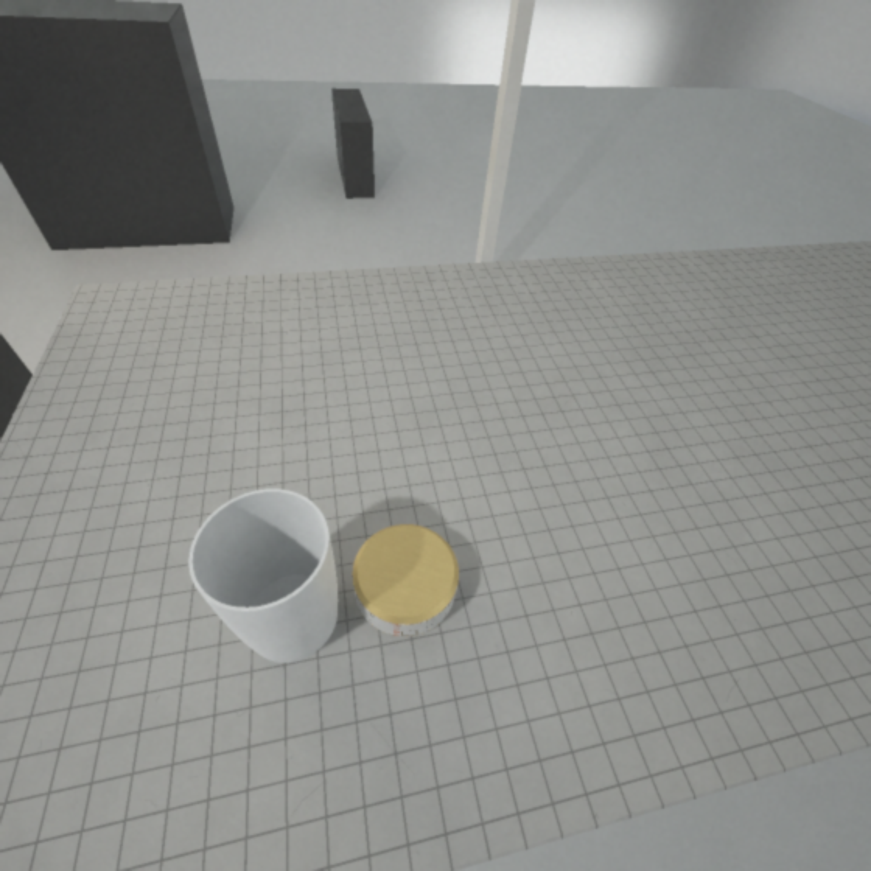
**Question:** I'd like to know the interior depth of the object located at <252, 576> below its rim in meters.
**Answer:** 0.117 metres

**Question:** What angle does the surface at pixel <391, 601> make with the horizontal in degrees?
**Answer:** 0°

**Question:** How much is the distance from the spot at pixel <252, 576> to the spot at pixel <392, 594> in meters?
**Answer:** 0.112 metres

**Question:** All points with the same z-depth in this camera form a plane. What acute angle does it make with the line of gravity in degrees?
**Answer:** 49°

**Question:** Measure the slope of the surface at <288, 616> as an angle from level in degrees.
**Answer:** 89°

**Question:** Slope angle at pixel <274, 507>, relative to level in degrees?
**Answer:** 90°

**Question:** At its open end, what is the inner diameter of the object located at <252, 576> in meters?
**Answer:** 0.078 metres

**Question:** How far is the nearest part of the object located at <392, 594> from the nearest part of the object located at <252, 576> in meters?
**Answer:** 0.013 metres

